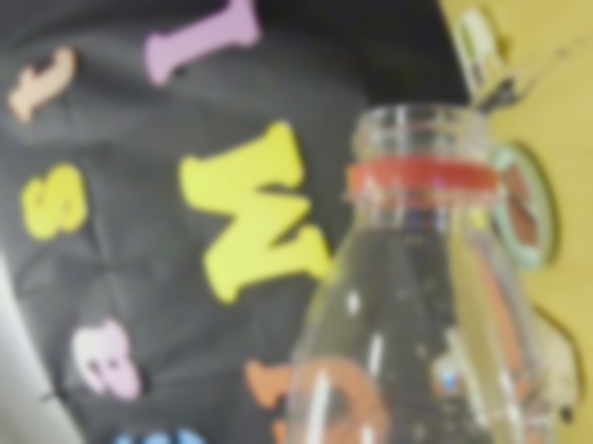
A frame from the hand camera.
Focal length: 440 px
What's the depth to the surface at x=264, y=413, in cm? 94.7
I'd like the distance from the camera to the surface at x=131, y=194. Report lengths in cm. 101.1
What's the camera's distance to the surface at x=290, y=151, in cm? 86.9
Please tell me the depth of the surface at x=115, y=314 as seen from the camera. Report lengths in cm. 106.3
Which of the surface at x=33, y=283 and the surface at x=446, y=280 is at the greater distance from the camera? surface at x=33, y=283
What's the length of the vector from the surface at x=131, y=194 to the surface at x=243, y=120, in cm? 34.0
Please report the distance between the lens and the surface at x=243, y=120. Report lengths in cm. 89.8
